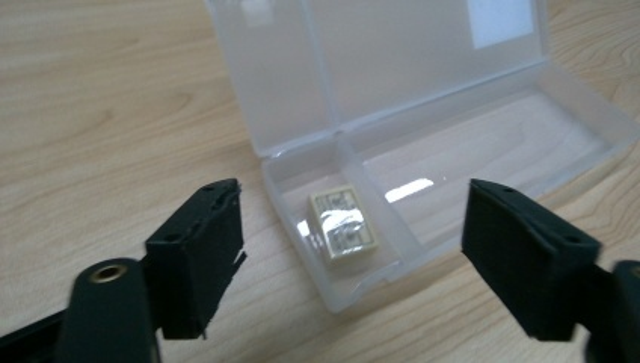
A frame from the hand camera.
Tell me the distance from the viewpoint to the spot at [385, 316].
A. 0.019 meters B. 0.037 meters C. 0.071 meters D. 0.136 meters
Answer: D.
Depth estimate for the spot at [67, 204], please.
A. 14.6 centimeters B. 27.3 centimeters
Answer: A.
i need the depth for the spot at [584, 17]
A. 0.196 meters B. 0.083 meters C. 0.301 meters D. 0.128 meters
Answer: C.
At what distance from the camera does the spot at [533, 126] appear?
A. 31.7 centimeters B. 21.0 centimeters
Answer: B.
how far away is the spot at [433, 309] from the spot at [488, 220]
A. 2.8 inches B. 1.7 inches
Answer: A.
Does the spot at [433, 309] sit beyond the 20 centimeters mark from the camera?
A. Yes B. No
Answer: B.
